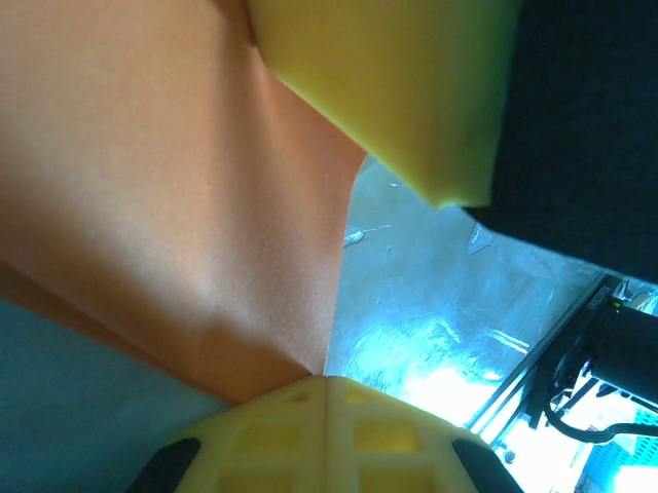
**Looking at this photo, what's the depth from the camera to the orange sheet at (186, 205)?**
Close to 2.2 inches.

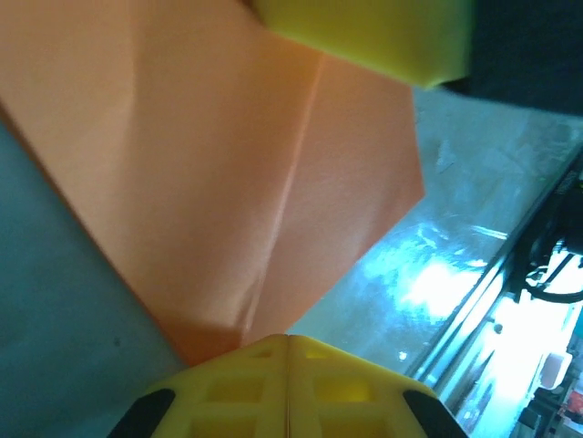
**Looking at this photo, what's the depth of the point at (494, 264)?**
Close to 9.3 inches.

